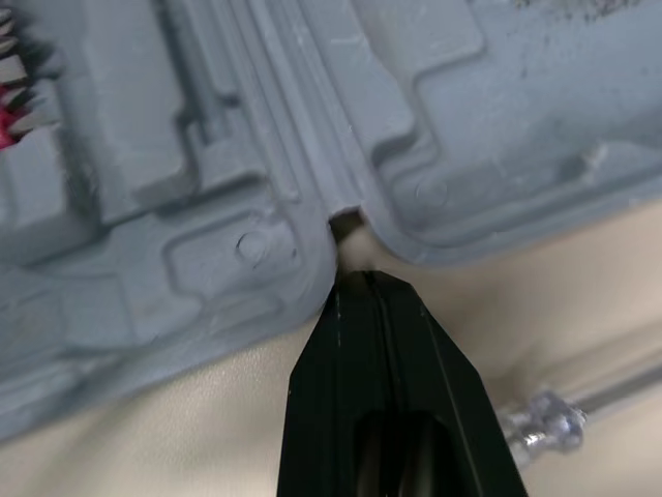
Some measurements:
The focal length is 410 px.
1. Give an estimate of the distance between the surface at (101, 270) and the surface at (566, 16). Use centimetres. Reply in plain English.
The surface at (101, 270) and the surface at (566, 16) are 13.4 cm apart.
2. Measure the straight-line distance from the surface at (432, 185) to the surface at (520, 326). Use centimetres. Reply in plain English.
In the real scene, the surface at (432, 185) and the surface at (520, 326) are separated by 4.0 cm, point to point.
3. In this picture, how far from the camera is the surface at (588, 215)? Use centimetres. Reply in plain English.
The surface at (588, 215) appears at a camera distance of 8.8 cm.
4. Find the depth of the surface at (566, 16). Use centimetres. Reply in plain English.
The picture puts the surface at (566, 16) at a depth of 10.4 cm.
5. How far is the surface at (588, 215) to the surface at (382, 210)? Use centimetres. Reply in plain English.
The 3D distance between the surface at (588, 215) and the surface at (382, 210) comes to 4.6 cm.
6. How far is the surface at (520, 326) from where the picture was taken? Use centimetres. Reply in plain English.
In camera coordinates, the surface at (520, 326) has a depth of 9.6 cm.
